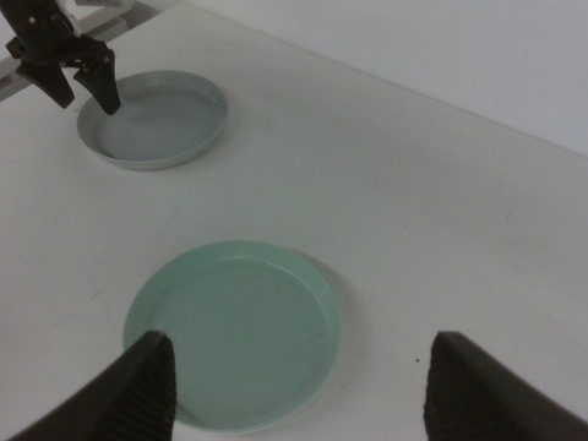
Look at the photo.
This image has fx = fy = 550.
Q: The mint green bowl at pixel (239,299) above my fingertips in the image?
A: yes
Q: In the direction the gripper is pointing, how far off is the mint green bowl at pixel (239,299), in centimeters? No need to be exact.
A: 36 centimeters
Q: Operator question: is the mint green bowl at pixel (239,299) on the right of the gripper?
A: no
